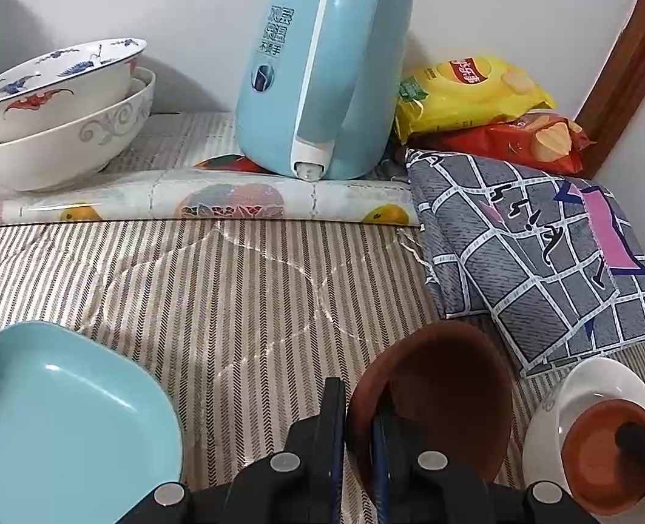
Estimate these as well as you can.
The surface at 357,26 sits 18.4 cm from the camera.
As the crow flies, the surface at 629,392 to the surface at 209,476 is 27.2 cm.
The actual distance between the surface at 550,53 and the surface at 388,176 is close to 32.5 cm.
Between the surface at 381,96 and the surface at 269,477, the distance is 29.2 cm.
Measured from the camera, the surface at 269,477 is 6.7 cm away.
